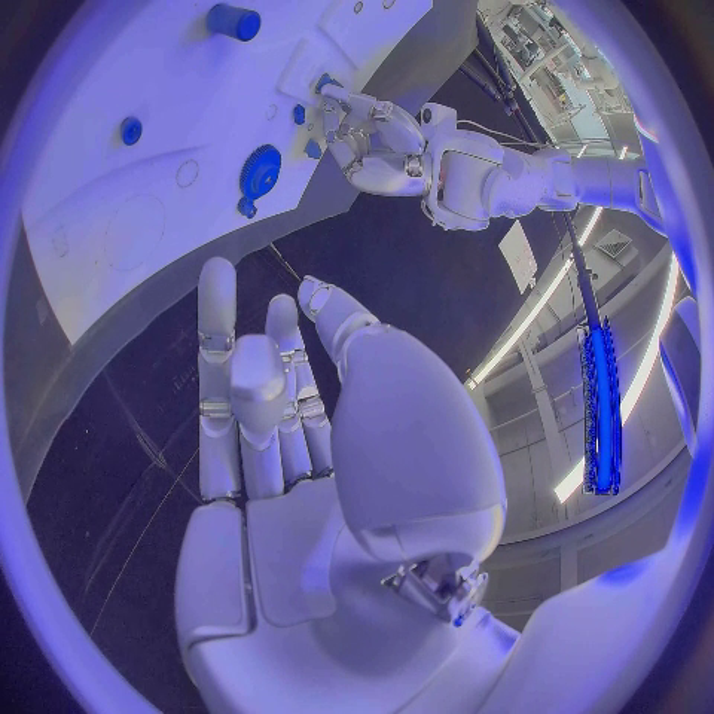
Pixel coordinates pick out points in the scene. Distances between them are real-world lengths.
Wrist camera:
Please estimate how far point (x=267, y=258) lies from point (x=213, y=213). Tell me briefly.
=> The distance is about 83.0 cm.
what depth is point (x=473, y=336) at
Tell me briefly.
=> 102.0 cm, roughly.
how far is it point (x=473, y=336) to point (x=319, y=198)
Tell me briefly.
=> Around 100.9 cm, point to point.
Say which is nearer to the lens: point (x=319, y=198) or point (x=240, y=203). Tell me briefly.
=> Point (x=240, y=203) is the nearer one.
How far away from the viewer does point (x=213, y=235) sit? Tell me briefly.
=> It's about 20.8 cm away.
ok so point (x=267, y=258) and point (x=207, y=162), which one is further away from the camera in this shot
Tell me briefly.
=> Point (x=267, y=258) is further.
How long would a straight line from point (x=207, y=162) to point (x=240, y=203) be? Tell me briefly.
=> It comes to 8.3 cm.
